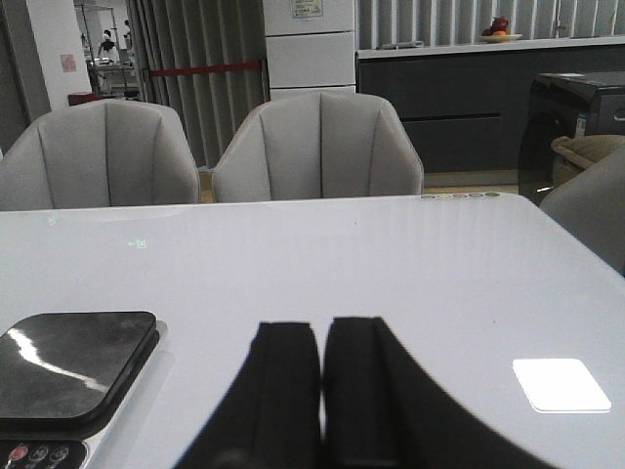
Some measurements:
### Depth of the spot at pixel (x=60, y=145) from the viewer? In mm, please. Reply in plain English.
1196 millimetres.

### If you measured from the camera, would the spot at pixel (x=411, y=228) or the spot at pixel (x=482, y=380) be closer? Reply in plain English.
That would be the spot at pixel (x=482, y=380).

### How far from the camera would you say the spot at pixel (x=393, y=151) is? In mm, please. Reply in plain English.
1093 millimetres or so.

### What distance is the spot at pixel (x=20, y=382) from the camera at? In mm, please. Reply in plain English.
It's roughly 379 millimetres from the lens.

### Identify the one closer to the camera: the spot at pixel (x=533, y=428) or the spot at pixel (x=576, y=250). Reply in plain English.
The spot at pixel (x=533, y=428), I think.

